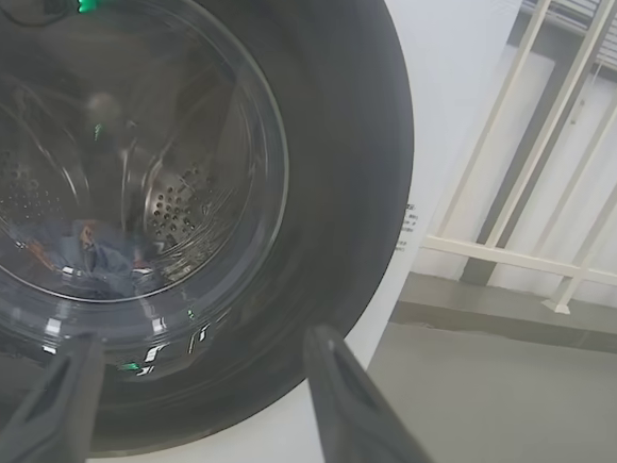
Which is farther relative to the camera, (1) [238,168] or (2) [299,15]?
(1) [238,168]

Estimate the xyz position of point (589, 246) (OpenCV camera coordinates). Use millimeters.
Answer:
(957, 60, 1952)

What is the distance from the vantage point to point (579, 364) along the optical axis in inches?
68.90

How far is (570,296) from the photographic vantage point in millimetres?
1968

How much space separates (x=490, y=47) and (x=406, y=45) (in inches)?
2.98

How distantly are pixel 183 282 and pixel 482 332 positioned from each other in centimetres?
143.3

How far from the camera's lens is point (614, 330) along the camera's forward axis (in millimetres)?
1926

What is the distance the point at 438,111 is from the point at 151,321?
31.3 cm

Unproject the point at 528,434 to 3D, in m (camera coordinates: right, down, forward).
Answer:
(0.491, 0.460, 1.209)

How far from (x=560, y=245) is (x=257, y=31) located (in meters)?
1.865

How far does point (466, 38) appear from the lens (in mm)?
456

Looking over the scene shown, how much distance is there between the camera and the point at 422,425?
43.20 inches

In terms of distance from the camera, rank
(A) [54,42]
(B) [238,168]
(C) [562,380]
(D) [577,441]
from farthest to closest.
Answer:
(C) [562,380] > (D) [577,441] > (B) [238,168] > (A) [54,42]

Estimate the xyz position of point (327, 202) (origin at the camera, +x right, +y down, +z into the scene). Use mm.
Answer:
(14, -22, 436)

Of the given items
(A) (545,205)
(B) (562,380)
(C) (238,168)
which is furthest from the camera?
(A) (545,205)

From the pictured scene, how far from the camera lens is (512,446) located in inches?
44.94

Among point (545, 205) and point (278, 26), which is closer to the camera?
point (278, 26)

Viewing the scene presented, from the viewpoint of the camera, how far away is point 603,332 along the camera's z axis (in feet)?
6.217

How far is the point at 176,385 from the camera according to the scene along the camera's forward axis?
442mm

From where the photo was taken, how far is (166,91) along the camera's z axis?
40.9 cm

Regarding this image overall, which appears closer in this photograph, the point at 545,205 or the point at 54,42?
the point at 54,42

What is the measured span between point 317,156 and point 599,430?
1.293 metres

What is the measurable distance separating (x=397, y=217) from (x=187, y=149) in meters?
0.182
